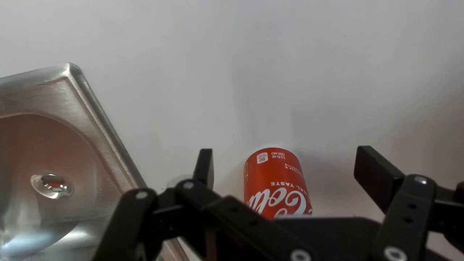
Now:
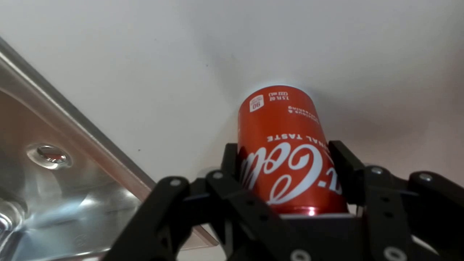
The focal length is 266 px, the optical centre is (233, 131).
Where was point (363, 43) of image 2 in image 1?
[336, 127]
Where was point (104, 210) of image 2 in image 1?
[90, 243]
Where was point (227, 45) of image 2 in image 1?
[248, 117]
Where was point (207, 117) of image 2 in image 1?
[222, 164]
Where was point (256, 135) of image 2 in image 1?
[262, 180]
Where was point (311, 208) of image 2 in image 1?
hidden
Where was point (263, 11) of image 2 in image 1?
[276, 100]
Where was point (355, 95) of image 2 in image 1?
[329, 160]
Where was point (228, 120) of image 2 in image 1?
[237, 168]
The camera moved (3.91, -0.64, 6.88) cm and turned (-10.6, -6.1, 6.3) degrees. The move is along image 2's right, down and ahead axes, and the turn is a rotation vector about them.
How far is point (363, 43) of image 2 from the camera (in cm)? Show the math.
Match in image 1: (336, 127)
Lens distortion: small
Without the rotation = (336, 127) rotated by (10.6, 6.1, -6.3) degrees = (369, 62)
Shift in y = 62 − 43 = 19 px
Pixels from centre = 62 − 131 = -69 px
Depth = (focal length × move down − pixels from centre × move ahead) ÷ shift = (266 × (-0.64) − (-69) × 6.88) ÷ 19 = (-170.24 − (-474.72)) ÷ 19 = 304.48 ÷ 19 = 16.0 cm
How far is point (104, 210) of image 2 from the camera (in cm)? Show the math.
Match in image 1: (90, 243)
Lens distortion: small
Without the rotation = (90, 243) rotated by (10.6, 6.1, -6.3) degrees = (141, 197)
Shift in x = 141 − 104 = 37 px
Pixels from centre = 141 − 233 = -92 px
Depth = (focal length × move right − pixels from centre × move ahead) ÷ shift = (266 × 3.91 − (-92) × 6.88) ÷ 37 = (1040.06 − (-632.96)) ÷ 37 = 1673.02 ÷ 37 = 45.2 cm
